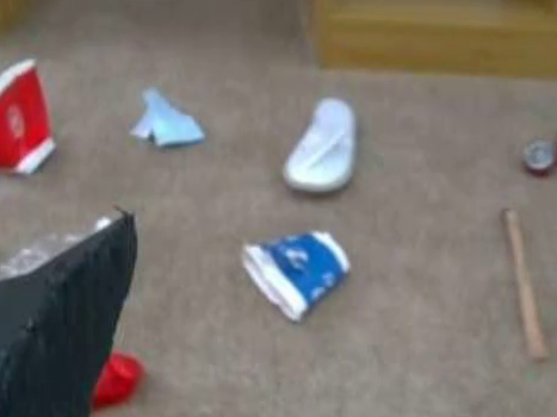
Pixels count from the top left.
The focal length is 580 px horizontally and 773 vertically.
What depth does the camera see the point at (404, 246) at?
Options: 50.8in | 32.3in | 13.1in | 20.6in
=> 32.3in
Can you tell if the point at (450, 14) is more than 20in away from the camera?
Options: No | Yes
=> Yes
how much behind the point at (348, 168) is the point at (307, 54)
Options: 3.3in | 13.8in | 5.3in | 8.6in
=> 13.8in
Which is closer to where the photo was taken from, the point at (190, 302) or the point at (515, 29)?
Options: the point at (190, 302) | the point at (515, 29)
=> the point at (190, 302)
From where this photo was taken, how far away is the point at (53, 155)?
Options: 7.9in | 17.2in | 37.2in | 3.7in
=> 37.2in
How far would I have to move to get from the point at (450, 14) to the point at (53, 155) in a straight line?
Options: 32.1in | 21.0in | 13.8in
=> 32.1in
